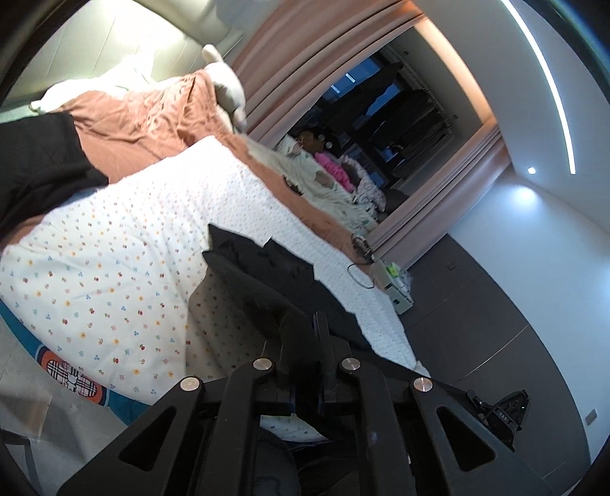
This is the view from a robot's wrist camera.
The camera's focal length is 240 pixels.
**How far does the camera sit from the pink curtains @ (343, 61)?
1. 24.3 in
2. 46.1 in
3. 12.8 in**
2. 46.1 in

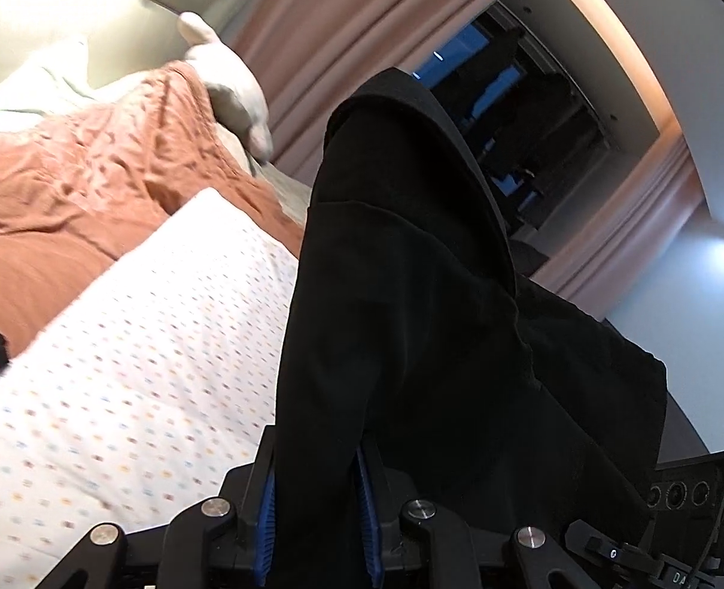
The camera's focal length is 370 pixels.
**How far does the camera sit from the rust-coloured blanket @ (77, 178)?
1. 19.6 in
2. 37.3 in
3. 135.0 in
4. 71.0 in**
1. 19.6 in

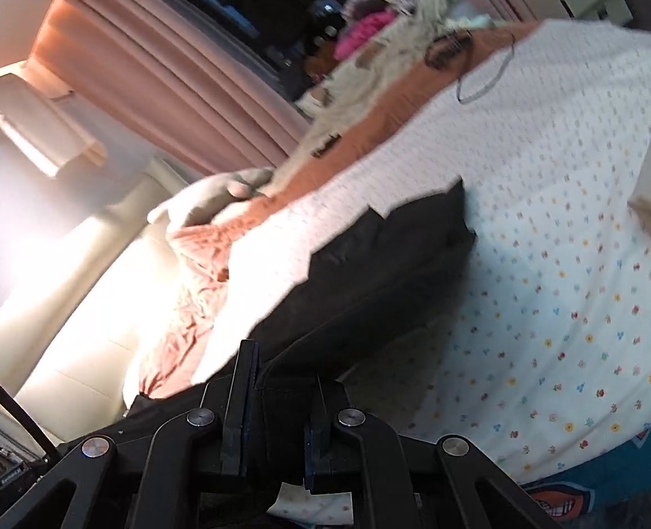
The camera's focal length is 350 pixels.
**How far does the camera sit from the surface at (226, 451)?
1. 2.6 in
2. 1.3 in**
1. 2.6 in

